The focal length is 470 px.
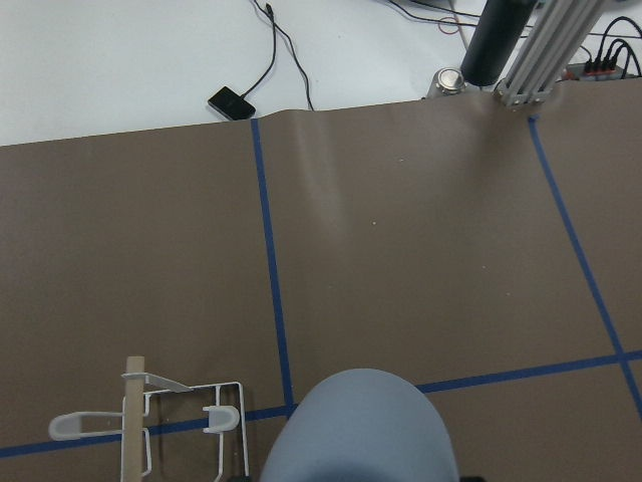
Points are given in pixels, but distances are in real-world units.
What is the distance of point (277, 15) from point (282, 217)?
473 mm

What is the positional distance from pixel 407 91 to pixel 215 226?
43.4 cm

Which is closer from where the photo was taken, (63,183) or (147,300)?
(147,300)

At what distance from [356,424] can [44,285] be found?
1.825 ft

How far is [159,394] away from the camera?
1.745 feet

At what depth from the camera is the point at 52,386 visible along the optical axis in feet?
1.76

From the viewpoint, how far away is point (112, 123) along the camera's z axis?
0.78 metres

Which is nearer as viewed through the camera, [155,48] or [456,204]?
[456,204]

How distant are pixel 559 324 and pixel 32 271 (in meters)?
0.66

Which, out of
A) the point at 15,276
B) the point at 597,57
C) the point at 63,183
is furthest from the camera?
the point at 597,57

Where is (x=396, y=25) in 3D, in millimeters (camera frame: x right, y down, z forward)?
(142, -408, 875)

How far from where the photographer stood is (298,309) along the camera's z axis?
571mm

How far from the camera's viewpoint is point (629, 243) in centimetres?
61.1

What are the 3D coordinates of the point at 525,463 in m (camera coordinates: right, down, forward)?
(0.226, 0.244, 0.514)

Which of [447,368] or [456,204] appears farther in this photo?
[456,204]

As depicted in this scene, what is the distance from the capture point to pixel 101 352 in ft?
1.80

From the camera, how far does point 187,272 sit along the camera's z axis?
0.59 metres

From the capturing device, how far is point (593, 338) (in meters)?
0.56

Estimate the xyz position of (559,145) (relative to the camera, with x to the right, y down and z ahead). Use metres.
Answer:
(0.339, -0.139, 0.663)

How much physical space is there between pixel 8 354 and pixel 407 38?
801 millimetres

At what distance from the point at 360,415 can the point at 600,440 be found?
1.663ft

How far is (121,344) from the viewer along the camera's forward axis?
553mm

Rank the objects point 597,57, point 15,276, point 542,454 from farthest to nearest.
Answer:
1. point 597,57
2. point 15,276
3. point 542,454
